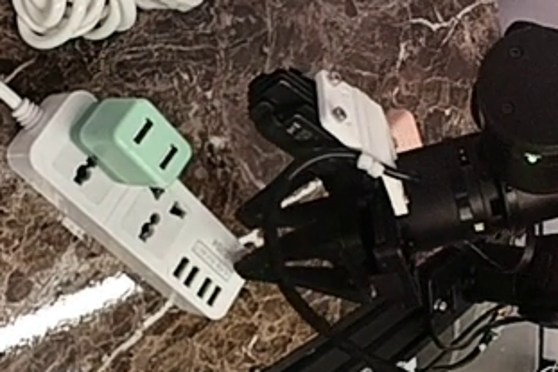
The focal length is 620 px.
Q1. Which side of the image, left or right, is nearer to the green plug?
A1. left

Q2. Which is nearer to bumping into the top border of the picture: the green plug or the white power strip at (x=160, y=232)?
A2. the green plug

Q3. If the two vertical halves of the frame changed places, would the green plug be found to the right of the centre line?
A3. yes

